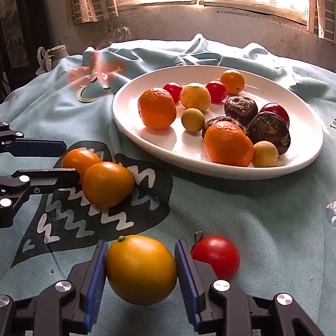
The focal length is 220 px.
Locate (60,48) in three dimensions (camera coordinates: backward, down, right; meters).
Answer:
(-0.855, -0.615, -0.504)

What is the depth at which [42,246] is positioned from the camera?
14.4 centimetres

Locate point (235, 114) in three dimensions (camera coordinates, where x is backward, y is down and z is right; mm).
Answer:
(-237, -63, 79)

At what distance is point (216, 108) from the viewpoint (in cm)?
27.6

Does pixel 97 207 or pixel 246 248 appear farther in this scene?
pixel 97 207

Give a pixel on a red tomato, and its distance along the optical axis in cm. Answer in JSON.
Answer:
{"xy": [216, 255], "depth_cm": 11.6}

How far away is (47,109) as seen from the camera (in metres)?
0.300

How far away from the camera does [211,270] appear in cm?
8.8

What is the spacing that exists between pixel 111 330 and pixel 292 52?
1.173m

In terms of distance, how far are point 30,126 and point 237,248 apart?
12.49 inches

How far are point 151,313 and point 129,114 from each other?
0.204 m

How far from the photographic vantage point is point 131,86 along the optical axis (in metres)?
0.280

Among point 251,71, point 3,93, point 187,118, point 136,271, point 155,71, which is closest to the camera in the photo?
point 136,271

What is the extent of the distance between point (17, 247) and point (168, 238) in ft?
0.424

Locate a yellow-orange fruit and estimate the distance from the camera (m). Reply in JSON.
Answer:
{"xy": [141, 269], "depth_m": 0.092}

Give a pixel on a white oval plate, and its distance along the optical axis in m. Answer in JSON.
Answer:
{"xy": [310, 152], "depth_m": 0.173}

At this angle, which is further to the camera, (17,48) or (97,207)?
(17,48)

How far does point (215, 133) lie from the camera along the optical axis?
0.164 metres

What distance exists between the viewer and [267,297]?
0.103 metres

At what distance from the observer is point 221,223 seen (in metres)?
0.146
